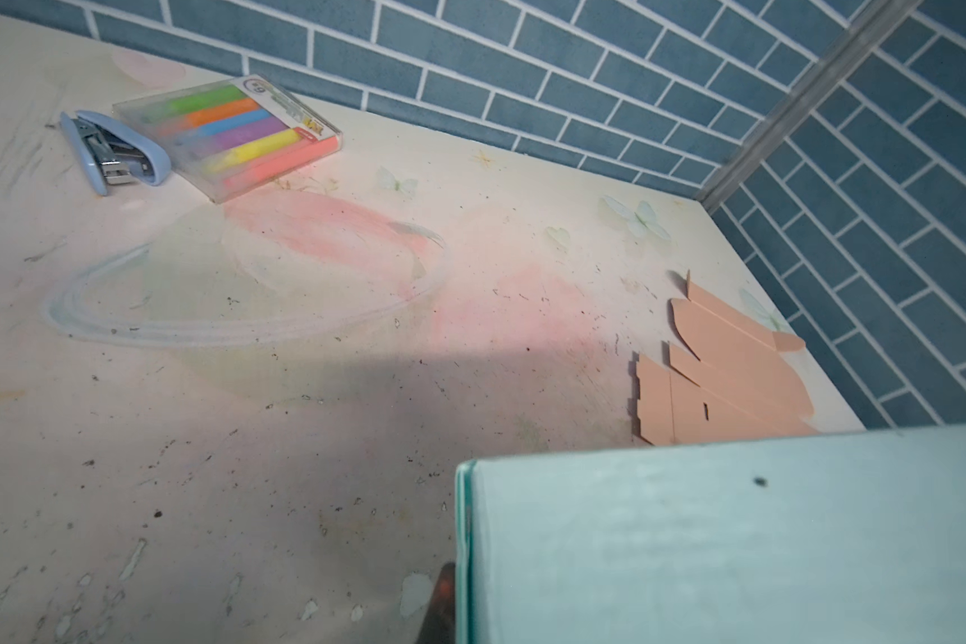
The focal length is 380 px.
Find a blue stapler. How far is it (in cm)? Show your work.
Location: (120, 156)
Endpoints: (80, 164), (138, 133)
Size in the image = sqrt((138 - 80)^2 + (164 - 133)^2) = 66 px
Physical size: about 4.3 cm
Distance from the camera = focal length * physical size / size in the image = 380 * 4.3 / 66 = 24.8 cm
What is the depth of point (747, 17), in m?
0.49
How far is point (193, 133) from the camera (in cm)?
30.2
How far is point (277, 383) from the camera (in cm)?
24.2
